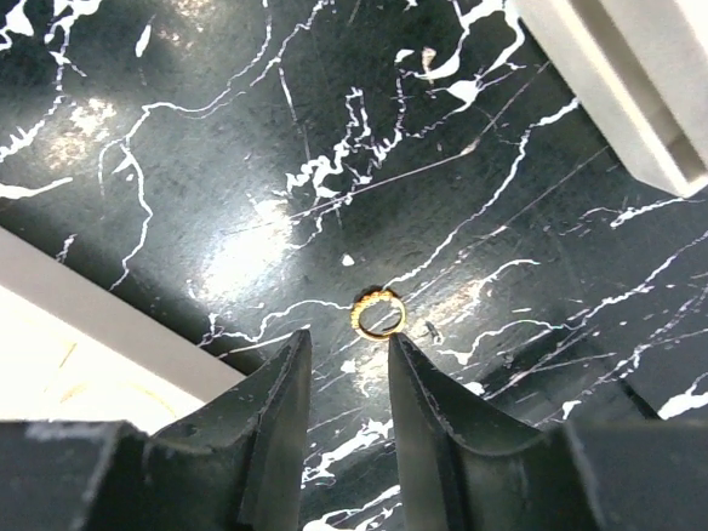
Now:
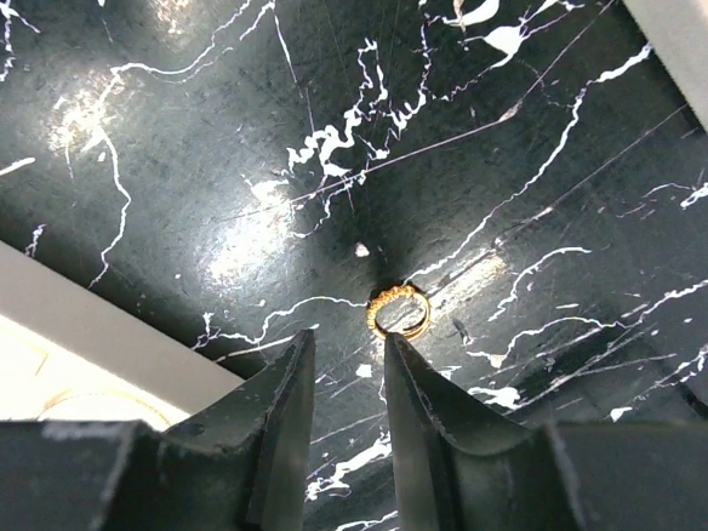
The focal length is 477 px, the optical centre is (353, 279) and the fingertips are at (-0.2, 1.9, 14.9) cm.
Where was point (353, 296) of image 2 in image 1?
[339, 300]
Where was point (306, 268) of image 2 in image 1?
[299, 275]
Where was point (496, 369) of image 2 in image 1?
[463, 365]
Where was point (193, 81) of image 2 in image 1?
[211, 118]
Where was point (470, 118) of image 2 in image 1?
[437, 151]
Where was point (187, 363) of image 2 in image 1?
[193, 358]
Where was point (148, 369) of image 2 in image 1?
[161, 363]
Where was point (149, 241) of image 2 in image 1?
[166, 250]
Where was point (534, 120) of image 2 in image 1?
[489, 154]
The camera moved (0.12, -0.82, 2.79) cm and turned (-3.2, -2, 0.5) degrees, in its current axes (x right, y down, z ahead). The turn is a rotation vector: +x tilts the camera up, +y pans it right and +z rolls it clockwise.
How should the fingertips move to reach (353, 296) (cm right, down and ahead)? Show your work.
Same point in image 1: (339, 300)
Lens distortion: small
Without the rotation = (339, 300) rotated by (3.2, 2, -0.5) degrees = (356, 273)
Shift in y = 273 − 296 = -23 px
Pixels from centre = 273 − 279 = -6 px
Depth = (focal length × move down − pixels from centre × move ahead) ÷ shift = (477 × (-0.82) − (-6) × 2.79) ÷ (-23) = (-391.14 − (-16.74)) ÷ (-23) = -374.4 ÷ (-23) = 16.3 cm
Right of the camera = (x − centre x) × depth ÷ focal length = (353 − 353) × 16.3 ÷ 477 = 0.0 cm
Down from the camera = (y − centre y) × depth ÷ focal length = (296 − 279) × 16.3 ÷ 477 = 0.6 cm
From the fingertips = (right, down, depth) − fingertips = (0.0, 0.6, 16.3) − (-0.2, 1.9, 14.9) = (0.2, -1.3, 1.4) cm
Would the fingertips close on that exact spot? no
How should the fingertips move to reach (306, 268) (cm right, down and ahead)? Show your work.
Same point in image 1: (299, 275)
Lens distortion: small
Without the rotation = (299, 275) rotated by (3.2, 2, -0.5) degrees = (316, 249)
Shift in y = 249 − 268 = -19 px
Pixels from centre = 249 − 279 = -30 px
Depth = (focal length × move down − pixels from centre × move ahead) ÷ shift = (477 × (-0.82) − (-30) × 2.79) ÷ (-19) = (-391.14 − (-83.7)) ÷ (-19) = -307.44 ÷ (-19) = 16.2 cm
Right of the camera = (x − centre x) × depth ÷ focal length = (306 − 353) × 16.2 ÷ 477 = -1.6 cm
Down from the camera = (y − centre y) × depth ÷ focal length = (268 − 279) × 16.2 ÷ 477 = -0.4 cm
From the fingertips = (right, down, depth) − fingertips = (-1.6, -0.4, 16.2) − (-0.2, 1.9, 14.9) = (-1.4, -2.3, 1.3) cm
Would the fingertips close on that exact spot? no
